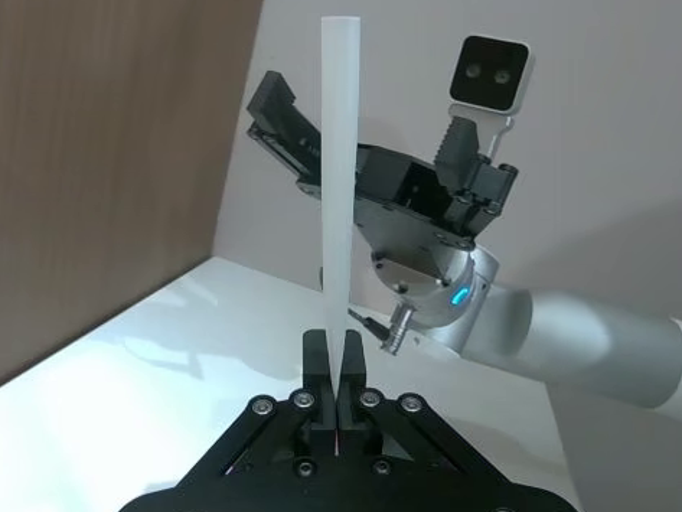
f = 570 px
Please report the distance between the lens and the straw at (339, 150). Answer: I'd say 14.3 centimeters.
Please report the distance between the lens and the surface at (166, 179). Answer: I'd say 63.5 centimeters.
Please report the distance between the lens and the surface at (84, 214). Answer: I'd say 50.2 centimeters.
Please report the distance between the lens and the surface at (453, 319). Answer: I'd say 39.6 centimeters.
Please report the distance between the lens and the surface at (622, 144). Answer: I'd say 70.1 centimeters.
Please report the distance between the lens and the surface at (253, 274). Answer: I'd say 84.9 centimeters.
